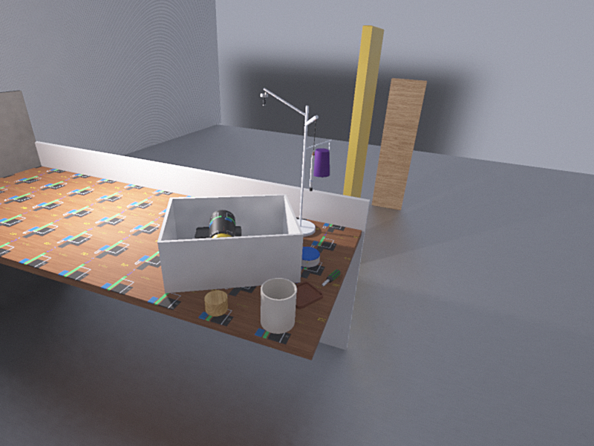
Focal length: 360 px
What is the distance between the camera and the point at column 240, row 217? Approx. 1.29 metres
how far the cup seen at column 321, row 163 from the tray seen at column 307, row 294 Approx. 0.53 metres
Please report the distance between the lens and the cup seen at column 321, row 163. Approx. 1.35 metres
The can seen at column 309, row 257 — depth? Approx. 1.18 metres
